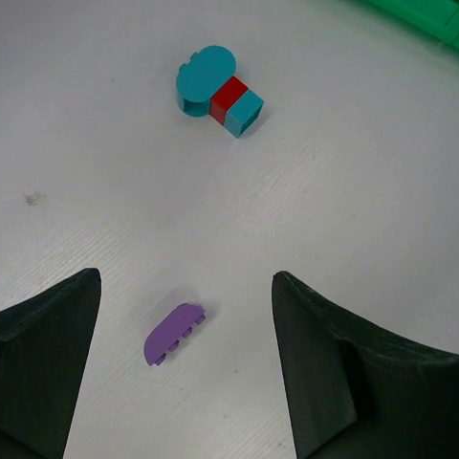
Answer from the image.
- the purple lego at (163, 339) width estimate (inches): 0.8
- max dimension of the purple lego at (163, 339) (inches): 2.4
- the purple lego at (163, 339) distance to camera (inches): 12.0
